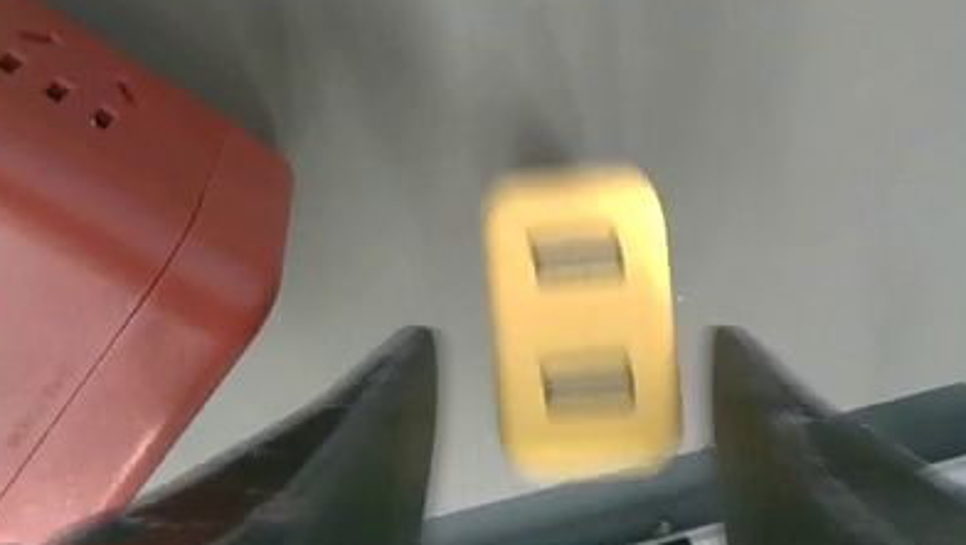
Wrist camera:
Prompt: How far are the tips of the gripper jaws from the yellow plug at pixel [575, 237]?
Response: The Euclidean distance from the gripper fingertips to the yellow plug at pixel [575, 237] is 2.1 cm.

Prompt: What's the distance between the gripper's fingertips and the red plug at pixel [48, 237]?
Response: Right now, the red plug at pixel [48, 237] is 7.3 cm from the gripper tips.

